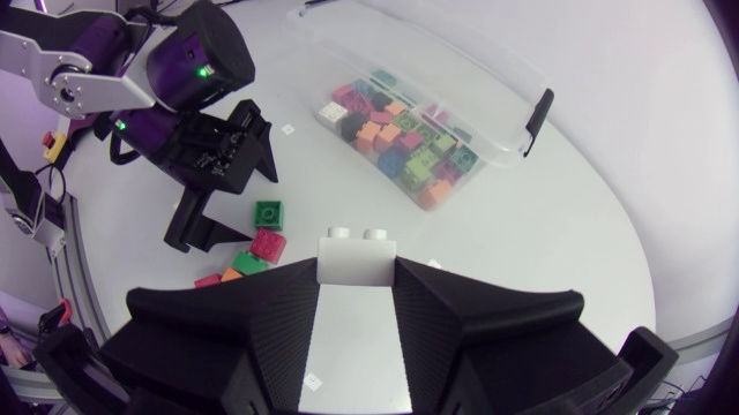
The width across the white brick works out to 19 mm.
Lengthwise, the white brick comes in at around 30 mm.
